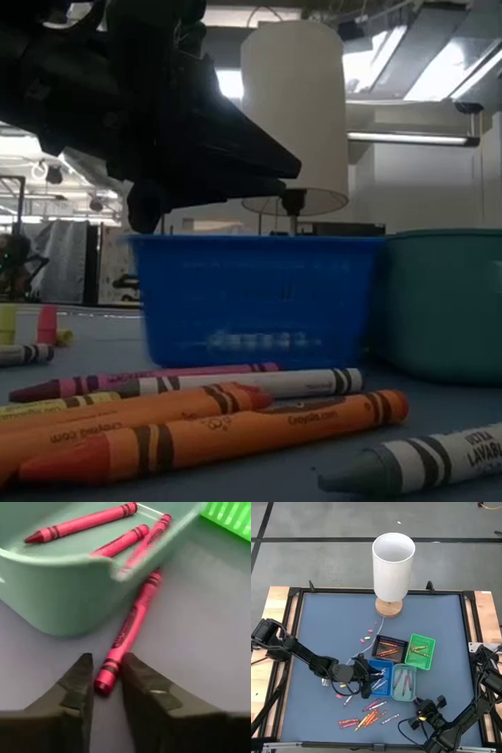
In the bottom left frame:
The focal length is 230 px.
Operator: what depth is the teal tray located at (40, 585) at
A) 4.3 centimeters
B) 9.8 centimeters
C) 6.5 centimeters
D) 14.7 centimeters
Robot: C
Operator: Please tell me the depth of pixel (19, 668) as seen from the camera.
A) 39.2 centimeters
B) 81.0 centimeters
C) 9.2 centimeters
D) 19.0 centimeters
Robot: C
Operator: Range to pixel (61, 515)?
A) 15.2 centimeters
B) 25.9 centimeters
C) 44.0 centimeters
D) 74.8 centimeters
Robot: A
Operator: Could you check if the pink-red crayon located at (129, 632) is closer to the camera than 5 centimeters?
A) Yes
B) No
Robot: B
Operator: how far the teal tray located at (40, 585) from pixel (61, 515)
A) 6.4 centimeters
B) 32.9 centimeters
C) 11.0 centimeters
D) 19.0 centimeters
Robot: C
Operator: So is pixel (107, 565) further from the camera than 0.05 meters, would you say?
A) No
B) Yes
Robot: B
